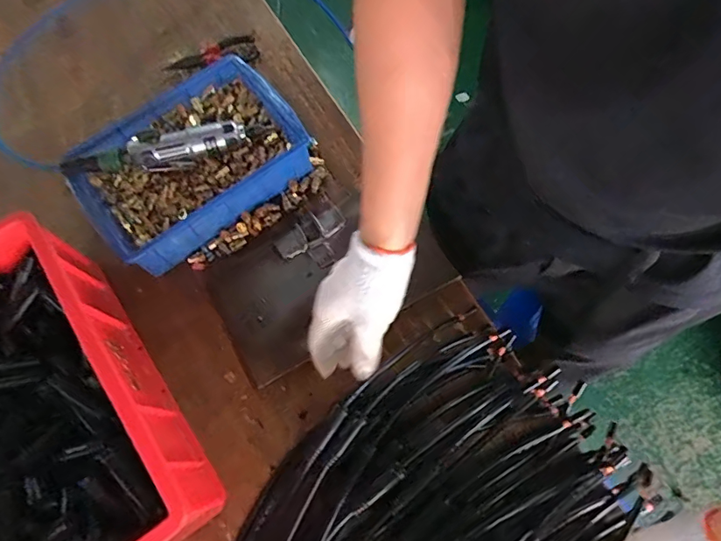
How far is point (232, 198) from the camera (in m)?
0.64
